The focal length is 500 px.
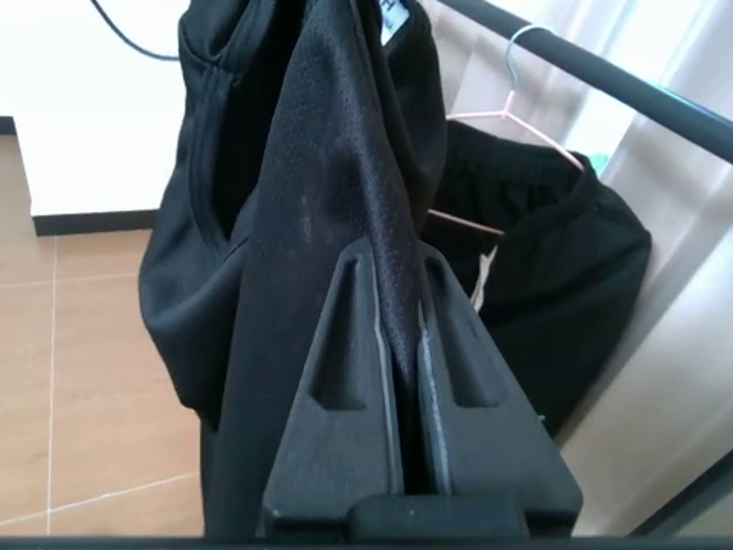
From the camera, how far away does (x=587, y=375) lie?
649 mm

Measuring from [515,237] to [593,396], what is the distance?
279 millimetres

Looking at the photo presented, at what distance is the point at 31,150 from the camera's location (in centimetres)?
163.6

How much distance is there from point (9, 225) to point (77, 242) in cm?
24.9

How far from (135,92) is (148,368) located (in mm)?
967

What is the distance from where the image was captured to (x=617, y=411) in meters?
0.65

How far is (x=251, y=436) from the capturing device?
0.17 meters

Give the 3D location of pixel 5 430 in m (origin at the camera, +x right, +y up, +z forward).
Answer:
(-0.927, -0.398, 1.219)

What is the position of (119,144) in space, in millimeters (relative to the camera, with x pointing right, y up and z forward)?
(-907, 480, 1772)

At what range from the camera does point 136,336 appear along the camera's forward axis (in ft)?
5.06

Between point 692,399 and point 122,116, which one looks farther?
point 122,116

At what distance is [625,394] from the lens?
0.63m

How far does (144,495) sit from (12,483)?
11.90 inches

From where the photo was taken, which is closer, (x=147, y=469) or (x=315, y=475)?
(x=315, y=475)

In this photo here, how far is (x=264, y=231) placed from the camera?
6.21 inches

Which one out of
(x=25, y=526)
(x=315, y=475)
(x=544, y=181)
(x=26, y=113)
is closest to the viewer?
(x=315, y=475)

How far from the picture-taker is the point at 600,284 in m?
0.57

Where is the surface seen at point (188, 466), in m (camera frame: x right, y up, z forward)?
(-0.467, -0.503, 1.270)

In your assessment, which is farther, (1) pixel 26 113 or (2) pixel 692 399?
(1) pixel 26 113

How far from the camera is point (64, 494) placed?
1.14 metres

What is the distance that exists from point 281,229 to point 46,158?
1.92m

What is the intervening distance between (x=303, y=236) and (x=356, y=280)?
42 millimetres

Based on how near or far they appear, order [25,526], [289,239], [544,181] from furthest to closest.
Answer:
1. [25,526]
2. [544,181]
3. [289,239]
